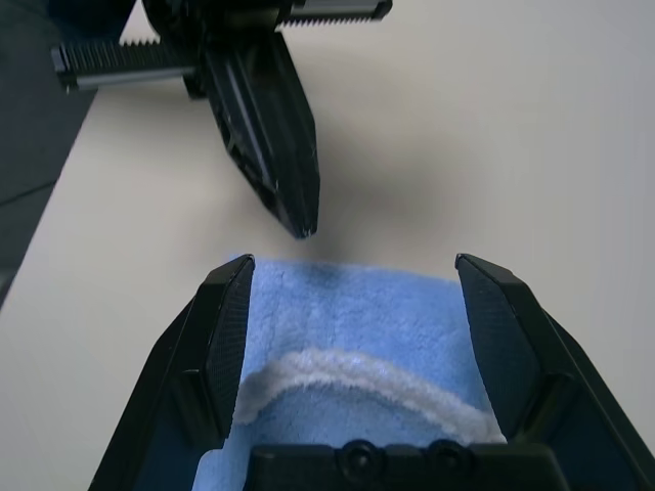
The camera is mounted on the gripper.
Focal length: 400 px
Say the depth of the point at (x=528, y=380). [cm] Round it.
8
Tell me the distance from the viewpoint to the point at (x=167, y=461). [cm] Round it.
8
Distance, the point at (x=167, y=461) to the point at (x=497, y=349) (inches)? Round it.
3
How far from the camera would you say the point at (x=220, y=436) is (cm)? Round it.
10
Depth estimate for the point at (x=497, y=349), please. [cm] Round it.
10
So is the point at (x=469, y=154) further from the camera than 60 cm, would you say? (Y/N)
N
